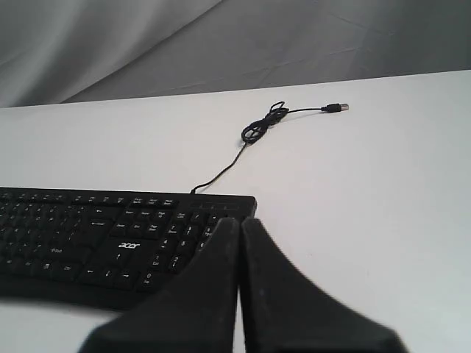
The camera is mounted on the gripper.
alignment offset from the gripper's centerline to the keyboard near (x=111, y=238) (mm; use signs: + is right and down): (-125, 129)
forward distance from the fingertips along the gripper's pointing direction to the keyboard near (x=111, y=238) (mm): 221
